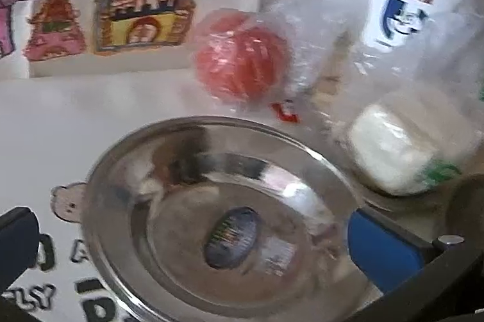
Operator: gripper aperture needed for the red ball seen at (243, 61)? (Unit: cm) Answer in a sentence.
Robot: My estimate is 7 cm.
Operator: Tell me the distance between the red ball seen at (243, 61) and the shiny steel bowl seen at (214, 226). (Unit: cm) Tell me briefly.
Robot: About 13 cm.
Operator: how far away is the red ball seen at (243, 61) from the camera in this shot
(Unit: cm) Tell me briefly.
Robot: Somewhere near 36 cm.
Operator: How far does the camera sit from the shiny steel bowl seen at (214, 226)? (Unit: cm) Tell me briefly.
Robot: Close to 28 cm.
